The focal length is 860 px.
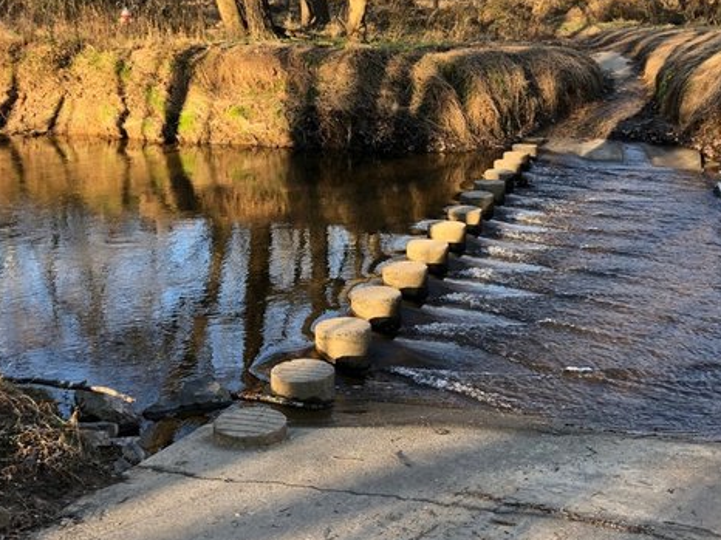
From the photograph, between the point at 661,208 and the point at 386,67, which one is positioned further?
the point at 386,67

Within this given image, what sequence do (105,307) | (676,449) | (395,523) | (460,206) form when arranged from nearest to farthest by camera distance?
(395,523)
(676,449)
(105,307)
(460,206)

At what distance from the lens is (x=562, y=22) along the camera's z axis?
2578 centimetres

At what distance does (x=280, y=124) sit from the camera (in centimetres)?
1436

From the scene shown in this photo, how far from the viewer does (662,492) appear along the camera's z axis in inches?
144

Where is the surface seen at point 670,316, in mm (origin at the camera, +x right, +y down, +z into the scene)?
(2366, 352, 6472)

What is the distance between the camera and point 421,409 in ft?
16.6

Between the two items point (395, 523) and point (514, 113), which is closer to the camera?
point (395, 523)

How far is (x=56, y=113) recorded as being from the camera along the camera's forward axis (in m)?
16.3

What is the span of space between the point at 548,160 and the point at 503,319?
6801 mm

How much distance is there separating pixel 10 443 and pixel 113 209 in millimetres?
6784

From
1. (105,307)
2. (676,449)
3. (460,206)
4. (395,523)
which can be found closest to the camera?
(395,523)

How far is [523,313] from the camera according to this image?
6631mm

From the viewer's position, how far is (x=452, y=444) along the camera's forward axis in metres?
4.33

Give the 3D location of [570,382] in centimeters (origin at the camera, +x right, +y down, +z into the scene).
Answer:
(132, 70, 540)

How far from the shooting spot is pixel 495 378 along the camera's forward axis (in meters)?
5.48

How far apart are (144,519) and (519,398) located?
7.97 ft

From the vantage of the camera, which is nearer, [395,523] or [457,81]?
[395,523]

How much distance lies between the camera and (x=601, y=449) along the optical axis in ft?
13.9

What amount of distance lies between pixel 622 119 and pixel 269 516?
12.1m

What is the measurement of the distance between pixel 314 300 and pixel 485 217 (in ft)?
9.75

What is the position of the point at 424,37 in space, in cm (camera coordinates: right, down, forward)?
(127, -460, 1666)

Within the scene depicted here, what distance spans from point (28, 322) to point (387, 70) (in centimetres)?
842
